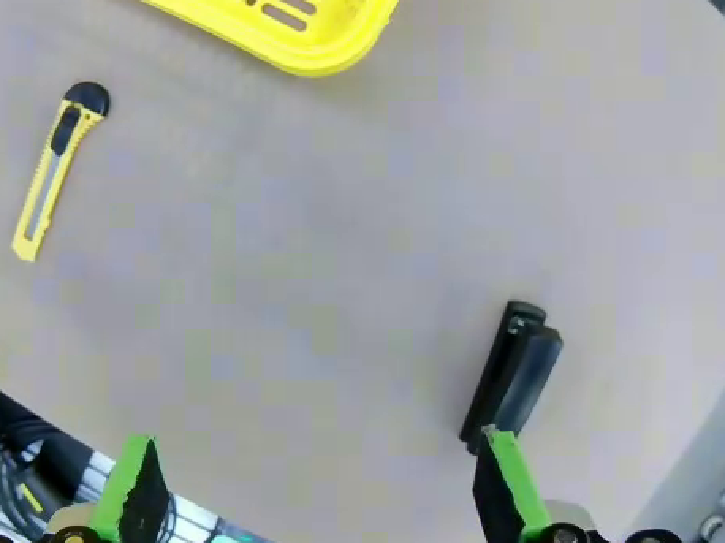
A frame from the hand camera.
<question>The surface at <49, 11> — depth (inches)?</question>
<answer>Approx. 14.3 inches.</answer>
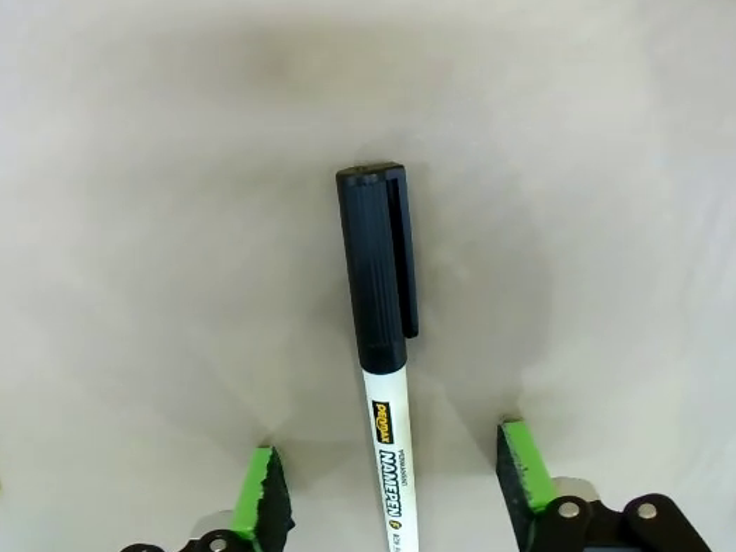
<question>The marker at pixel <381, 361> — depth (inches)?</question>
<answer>Approx. 5.0 inches.</answer>
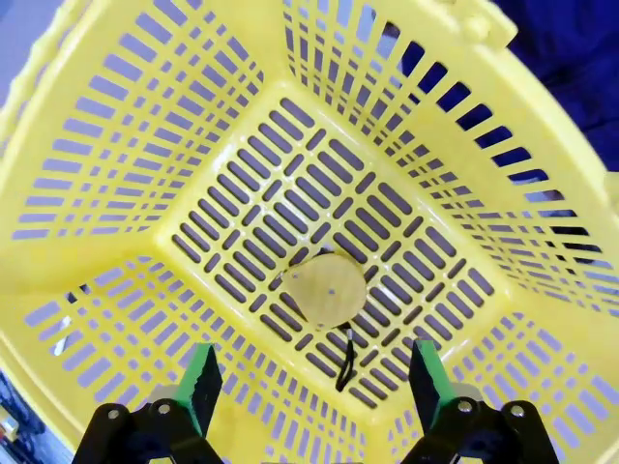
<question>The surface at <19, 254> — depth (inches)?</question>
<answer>Approx. 6.1 inches.</answer>
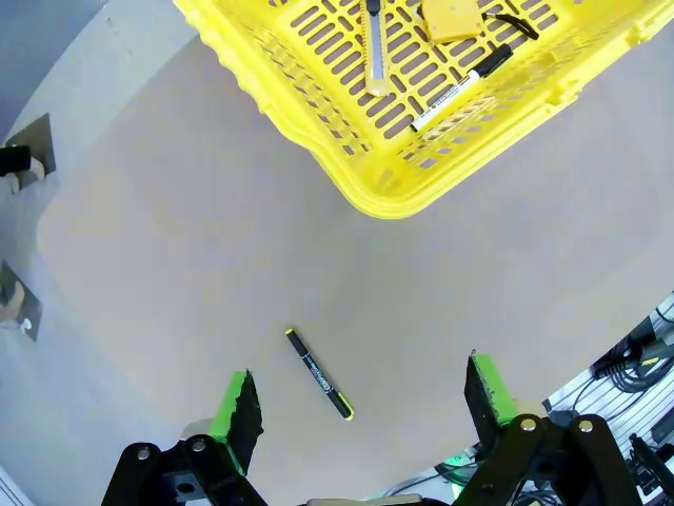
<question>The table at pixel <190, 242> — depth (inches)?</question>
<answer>Approx. 16.1 inches.</answer>
